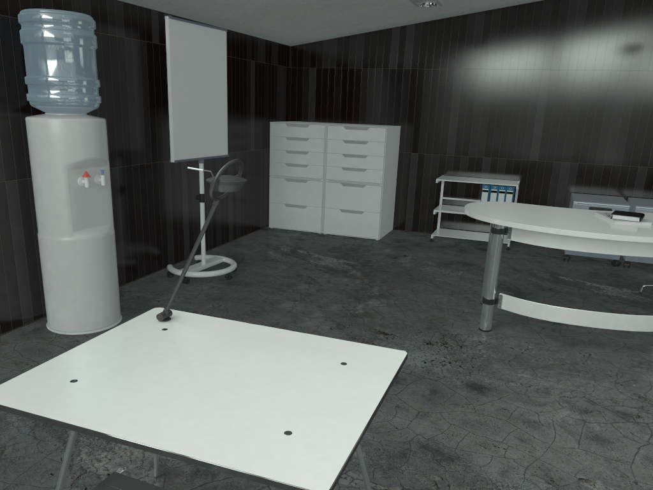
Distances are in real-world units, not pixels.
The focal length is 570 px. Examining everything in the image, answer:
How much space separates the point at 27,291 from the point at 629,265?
4892 mm

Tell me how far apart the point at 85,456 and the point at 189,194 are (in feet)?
9.69

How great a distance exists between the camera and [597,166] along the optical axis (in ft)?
18.4

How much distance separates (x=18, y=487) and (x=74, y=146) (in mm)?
1747

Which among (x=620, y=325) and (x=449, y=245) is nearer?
(x=620, y=325)

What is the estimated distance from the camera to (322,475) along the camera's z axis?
1.12 m

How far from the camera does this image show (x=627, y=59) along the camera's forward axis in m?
5.31

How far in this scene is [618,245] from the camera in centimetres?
311

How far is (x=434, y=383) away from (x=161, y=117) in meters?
2.92

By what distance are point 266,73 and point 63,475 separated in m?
5.05

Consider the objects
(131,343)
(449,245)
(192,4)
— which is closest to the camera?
(131,343)

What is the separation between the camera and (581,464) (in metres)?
2.29

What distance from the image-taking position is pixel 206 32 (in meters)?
4.14

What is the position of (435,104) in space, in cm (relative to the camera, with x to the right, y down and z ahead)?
(116, -149, 601)

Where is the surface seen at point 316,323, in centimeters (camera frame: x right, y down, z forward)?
(-6, 50, 364)

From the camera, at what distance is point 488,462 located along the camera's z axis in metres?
2.28

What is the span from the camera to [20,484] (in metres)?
2.06

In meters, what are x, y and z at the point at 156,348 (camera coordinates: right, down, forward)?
(-0.50, 0.30, 1.65)

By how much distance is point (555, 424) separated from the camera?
256 centimetres

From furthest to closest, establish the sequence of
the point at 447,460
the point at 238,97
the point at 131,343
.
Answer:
the point at 238,97
the point at 447,460
the point at 131,343

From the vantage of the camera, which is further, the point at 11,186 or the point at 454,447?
the point at 11,186

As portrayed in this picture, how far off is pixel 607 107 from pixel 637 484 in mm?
4249

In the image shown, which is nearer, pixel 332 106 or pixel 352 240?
pixel 352 240
